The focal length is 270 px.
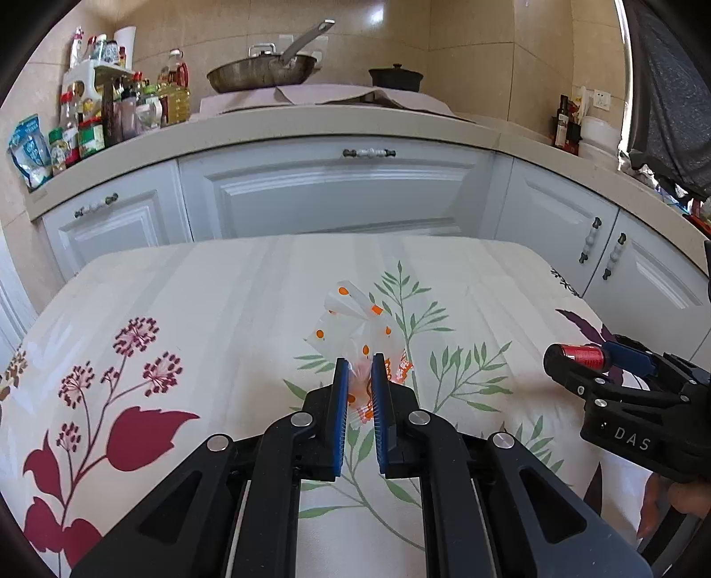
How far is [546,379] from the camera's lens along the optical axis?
0.176 m

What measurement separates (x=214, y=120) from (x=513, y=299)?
1.750ft

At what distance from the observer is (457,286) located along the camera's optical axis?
0.272 m

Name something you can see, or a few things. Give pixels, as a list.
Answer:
- clear orange-spotted wrapper [356, 320]

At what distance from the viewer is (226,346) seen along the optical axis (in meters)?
0.194

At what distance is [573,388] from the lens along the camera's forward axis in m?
0.115

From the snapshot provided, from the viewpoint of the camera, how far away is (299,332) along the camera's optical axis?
0.212 m

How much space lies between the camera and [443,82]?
32.46 inches

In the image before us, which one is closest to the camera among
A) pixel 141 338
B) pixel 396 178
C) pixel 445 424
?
pixel 445 424

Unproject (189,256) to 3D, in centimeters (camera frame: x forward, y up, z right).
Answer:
(30.3, 5.5, -22.1)

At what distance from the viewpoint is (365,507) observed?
112 millimetres

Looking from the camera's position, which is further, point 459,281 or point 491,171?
point 491,171

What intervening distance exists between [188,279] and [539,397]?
35.6cm

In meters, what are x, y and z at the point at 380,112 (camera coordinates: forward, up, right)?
(0.461, 0.378, 0.044)

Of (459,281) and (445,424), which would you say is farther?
(459,281)

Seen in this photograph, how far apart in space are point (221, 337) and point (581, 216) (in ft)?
2.350

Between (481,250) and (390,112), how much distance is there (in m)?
0.357

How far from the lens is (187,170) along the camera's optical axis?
400mm
